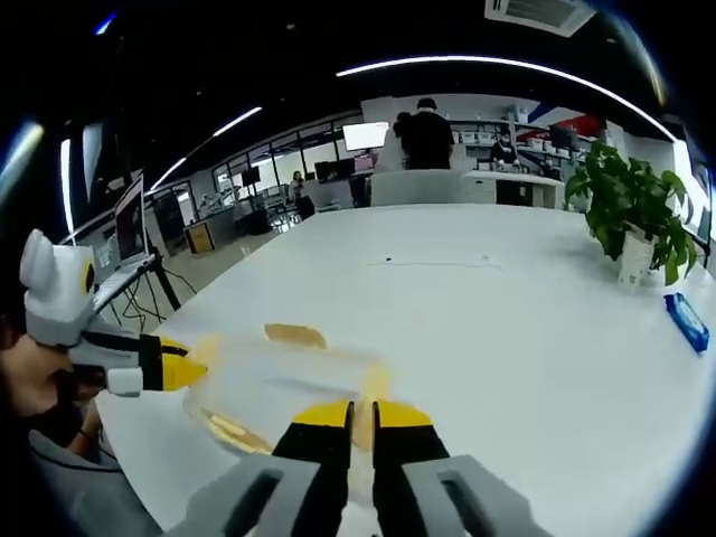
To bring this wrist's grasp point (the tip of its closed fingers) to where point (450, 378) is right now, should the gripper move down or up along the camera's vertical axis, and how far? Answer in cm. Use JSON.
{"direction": "down", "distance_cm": 4.2}

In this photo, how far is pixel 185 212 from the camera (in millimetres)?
4428

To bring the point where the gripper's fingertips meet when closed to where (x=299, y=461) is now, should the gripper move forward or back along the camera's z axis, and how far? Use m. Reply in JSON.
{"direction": "back", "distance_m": 0.070}

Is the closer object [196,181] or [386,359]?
[386,359]

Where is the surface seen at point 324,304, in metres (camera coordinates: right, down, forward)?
(-0.056, 0.031, 0.390)

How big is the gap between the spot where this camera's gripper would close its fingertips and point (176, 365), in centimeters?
15.8

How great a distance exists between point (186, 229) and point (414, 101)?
5.239 meters

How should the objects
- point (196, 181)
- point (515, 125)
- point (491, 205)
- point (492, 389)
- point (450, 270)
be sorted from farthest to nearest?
point (196, 181)
point (515, 125)
point (491, 205)
point (450, 270)
point (492, 389)

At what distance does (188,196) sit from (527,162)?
7.581m

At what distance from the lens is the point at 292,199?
15.190ft

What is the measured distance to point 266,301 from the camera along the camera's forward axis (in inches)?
17.05

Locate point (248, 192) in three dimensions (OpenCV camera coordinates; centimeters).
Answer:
(-229.6, -195.3, 428.3)

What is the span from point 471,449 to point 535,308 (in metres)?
0.237

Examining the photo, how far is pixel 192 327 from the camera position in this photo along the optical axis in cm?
39.4

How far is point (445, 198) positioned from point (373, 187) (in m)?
0.339

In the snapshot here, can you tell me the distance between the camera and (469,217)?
724mm

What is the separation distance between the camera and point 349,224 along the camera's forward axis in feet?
2.830

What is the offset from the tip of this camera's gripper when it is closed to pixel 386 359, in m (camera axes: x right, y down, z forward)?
(0.021, 0.030, 0.134)

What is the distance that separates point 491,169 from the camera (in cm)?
340.7

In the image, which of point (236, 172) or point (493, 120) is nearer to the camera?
point (493, 120)

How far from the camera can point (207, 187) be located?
4.857 m

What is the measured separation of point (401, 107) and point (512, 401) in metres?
5.132

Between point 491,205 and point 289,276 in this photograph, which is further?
point 491,205

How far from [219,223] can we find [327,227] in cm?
397.9

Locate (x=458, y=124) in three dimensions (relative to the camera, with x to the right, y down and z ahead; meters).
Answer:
(1.909, -3.100, 3.445)

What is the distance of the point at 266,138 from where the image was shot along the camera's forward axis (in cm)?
455.8

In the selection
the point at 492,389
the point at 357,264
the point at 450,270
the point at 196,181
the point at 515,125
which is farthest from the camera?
the point at 196,181
